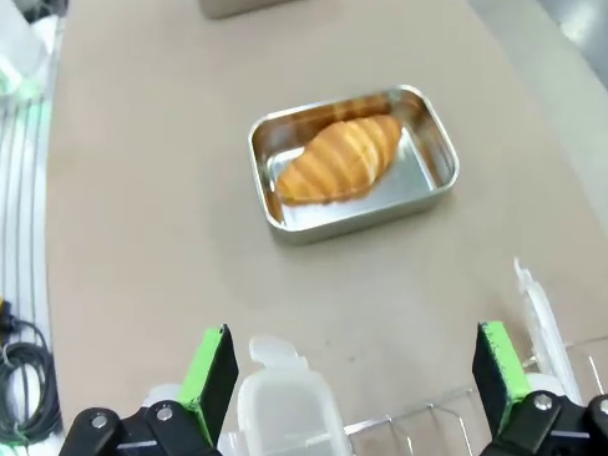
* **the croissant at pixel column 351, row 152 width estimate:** 7 centimetres.
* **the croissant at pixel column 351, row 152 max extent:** 11 centimetres.
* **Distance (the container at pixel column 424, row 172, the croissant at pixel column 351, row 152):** 9 centimetres.
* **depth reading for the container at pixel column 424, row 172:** 46 centimetres.
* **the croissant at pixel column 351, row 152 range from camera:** 43 centimetres.
